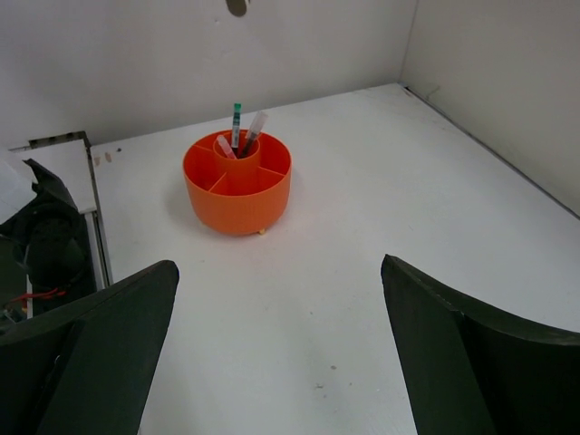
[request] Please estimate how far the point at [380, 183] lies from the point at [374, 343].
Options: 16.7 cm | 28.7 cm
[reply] 28.7 cm
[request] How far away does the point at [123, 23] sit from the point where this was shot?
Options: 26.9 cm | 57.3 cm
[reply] 57.3 cm
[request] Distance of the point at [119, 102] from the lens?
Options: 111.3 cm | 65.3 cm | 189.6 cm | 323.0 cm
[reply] 65.3 cm
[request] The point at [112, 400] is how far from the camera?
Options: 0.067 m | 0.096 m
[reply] 0.096 m
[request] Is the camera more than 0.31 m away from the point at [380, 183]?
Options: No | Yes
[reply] Yes
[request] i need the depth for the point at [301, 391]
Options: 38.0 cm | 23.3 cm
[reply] 38.0 cm
